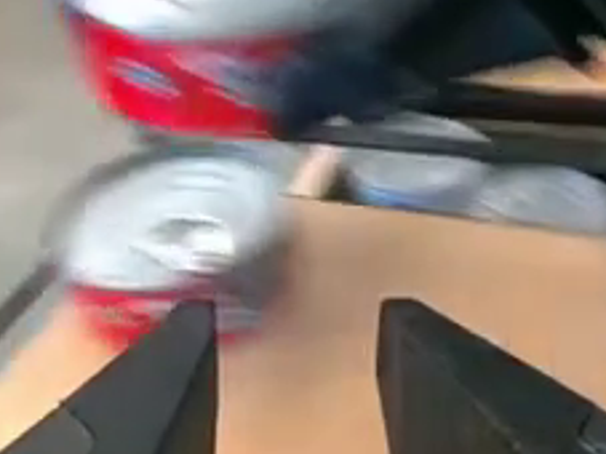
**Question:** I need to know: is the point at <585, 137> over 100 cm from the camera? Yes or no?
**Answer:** No

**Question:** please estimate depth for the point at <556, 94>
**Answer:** 64.0 cm

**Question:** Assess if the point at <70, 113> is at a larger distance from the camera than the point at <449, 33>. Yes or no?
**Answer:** Yes

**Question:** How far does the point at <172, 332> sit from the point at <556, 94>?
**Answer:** 59.0 cm

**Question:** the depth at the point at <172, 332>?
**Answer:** 9.4 cm

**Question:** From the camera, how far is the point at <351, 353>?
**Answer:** 28.5 cm

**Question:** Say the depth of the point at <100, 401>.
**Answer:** 7.5 cm

